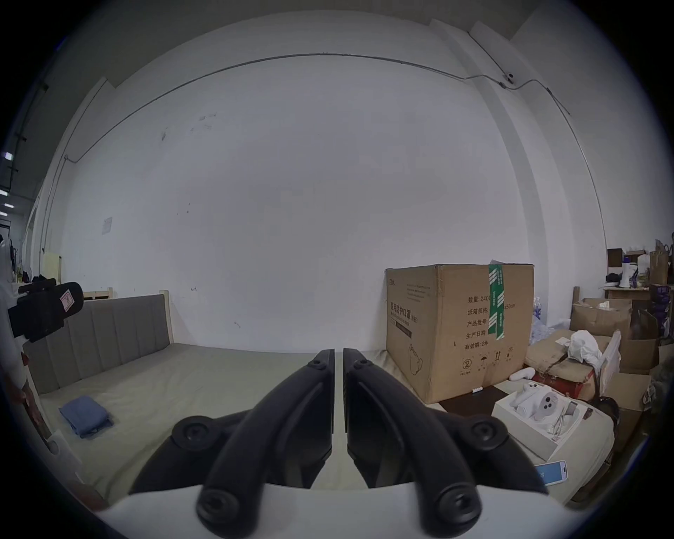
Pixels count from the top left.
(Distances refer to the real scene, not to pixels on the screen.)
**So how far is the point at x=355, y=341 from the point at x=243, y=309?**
716mm

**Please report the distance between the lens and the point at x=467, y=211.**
1222mm

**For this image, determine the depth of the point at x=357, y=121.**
1200mm

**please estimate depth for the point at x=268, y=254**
1152mm

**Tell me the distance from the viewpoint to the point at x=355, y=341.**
1158mm

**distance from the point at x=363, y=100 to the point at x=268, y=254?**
1412mm

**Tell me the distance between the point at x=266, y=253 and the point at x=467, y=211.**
1421mm

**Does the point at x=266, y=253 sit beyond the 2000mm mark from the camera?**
no

